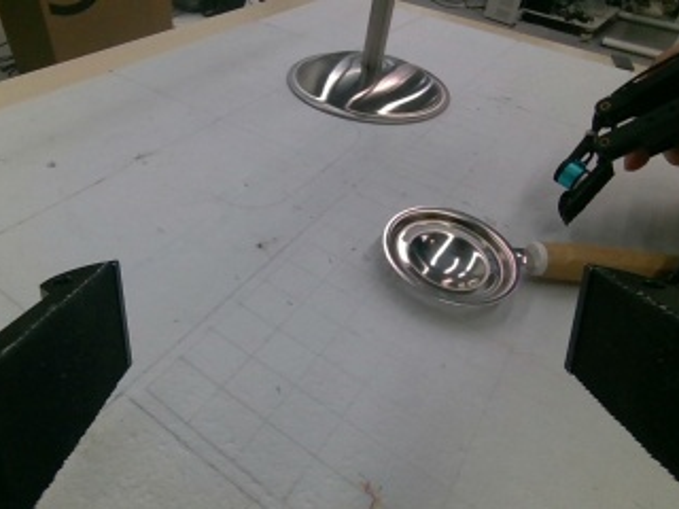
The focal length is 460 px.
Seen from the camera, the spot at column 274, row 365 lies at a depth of 19.7 centimeters.
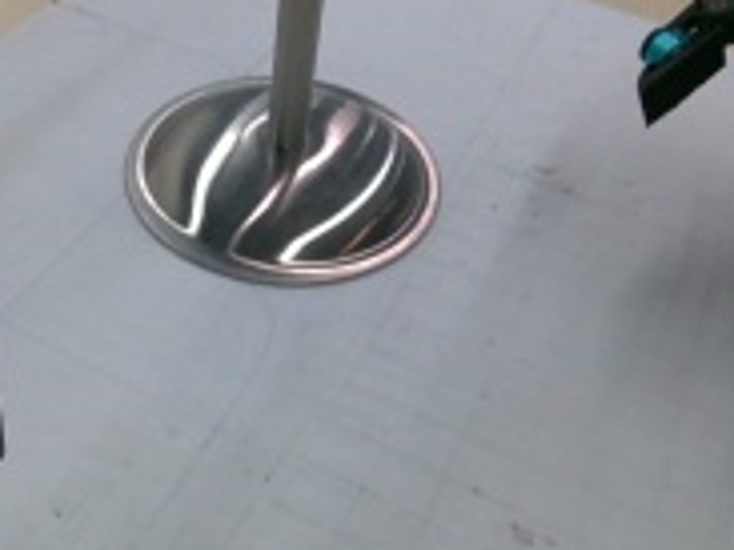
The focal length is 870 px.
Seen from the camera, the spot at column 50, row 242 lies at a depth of 36.1 centimeters.
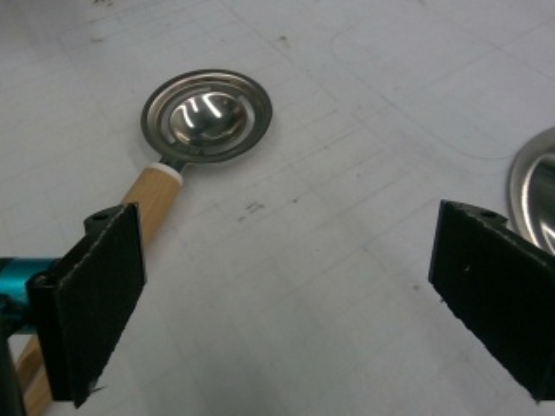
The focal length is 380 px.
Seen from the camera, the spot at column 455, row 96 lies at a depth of 24.0 centimeters.
